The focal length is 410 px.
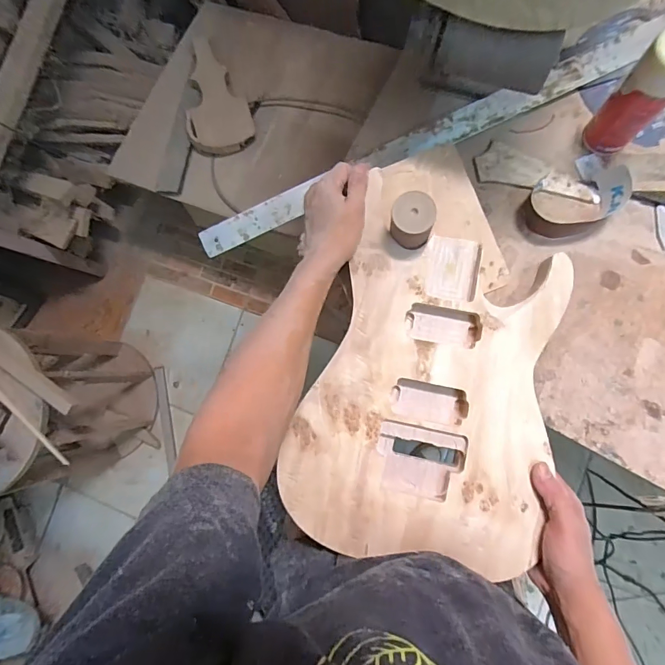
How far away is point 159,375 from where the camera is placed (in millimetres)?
1406

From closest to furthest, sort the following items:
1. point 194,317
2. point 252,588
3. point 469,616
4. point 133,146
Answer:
point 252,588 → point 469,616 → point 133,146 → point 194,317

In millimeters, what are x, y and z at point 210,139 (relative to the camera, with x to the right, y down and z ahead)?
(-322, -510, 1075)

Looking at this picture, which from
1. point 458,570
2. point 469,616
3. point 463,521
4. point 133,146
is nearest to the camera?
point 469,616

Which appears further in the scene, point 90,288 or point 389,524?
point 90,288

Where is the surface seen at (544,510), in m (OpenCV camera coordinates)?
(0.224, 0.188, 0.430)

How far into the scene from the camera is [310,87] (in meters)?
1.105

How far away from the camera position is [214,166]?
1079 mm

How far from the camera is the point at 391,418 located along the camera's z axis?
0.456 m

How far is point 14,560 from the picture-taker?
4.205 ft

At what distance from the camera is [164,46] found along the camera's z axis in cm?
130.1

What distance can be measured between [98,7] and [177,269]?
2.579 ft

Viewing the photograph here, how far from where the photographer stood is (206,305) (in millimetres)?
1445

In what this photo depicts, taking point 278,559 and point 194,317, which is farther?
point 194,317

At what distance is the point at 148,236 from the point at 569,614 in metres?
1.554

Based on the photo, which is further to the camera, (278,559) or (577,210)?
(577,210)

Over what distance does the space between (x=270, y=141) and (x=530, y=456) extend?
3.226 feet

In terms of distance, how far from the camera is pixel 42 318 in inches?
56.48

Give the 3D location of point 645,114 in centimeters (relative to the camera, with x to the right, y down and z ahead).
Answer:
(40.2, -28.0, 52.2)

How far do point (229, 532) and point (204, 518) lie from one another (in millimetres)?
18

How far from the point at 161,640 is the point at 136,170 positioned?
3.846 ft

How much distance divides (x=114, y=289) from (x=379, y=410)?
137.3cm

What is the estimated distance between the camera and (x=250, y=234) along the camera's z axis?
67.5 centimetres
